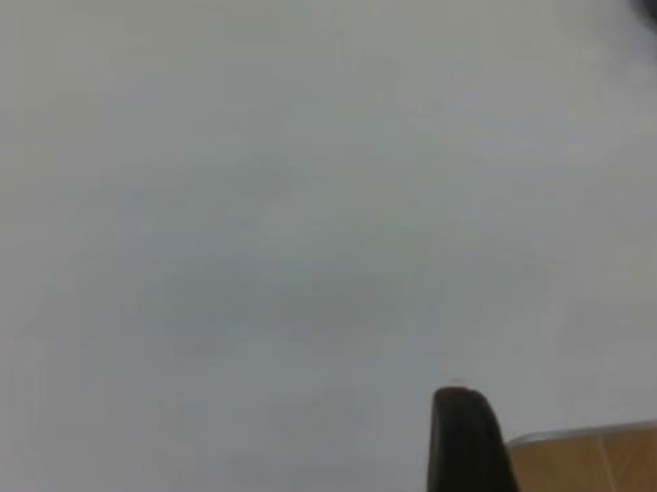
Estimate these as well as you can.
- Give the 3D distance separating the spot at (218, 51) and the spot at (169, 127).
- 7.0 centimeters.
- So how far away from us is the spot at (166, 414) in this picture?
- 45.3 centimeters.
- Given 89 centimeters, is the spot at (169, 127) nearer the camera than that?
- Yes.
